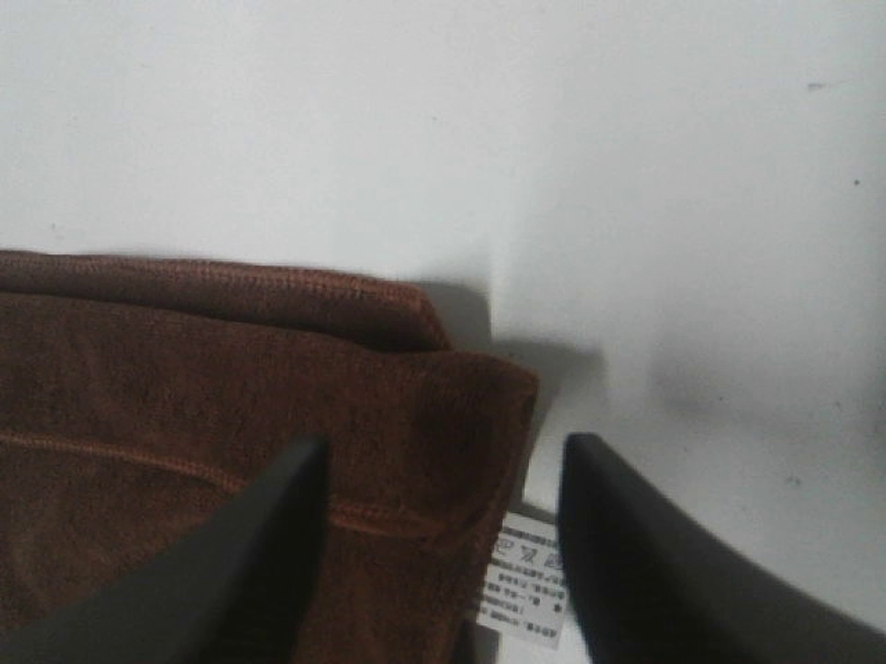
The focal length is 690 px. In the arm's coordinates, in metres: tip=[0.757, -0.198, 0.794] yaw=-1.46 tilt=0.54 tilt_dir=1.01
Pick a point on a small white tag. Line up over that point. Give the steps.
Small white tag: pixel (521, 601)
Going straight down, the gripper lands at: (504, 446)
Gap right in the picture ≈ 0.003 m
Gap up in the picture ≈ -0.036 m
Picture right, in the arm's axes = (cos(yaw), sin(yaw)) = (cos(-1.46), sin(-1.46)) = (0.111, -0.994)
Picture up, in the arm's axes = (-sin(yaw), cos(yaw)) = (0.994, 0.111)
Move = gap right * picture right + gap up * picture up = 0.003 * (0.111, -0.994) + (-0.036) * (0.994, 0.111) = (-0.035, -0.007) m
Target = tip + move = (0.757, -0.198) + (-0.035, -0.007) = (0.722, -0.205) m
Distance to move = sqrt((-0.035)^2 + (-0.007)^2) = 0.036 m
Lined up already (within 0.02 m)? 0.036 >= 0.02, so no
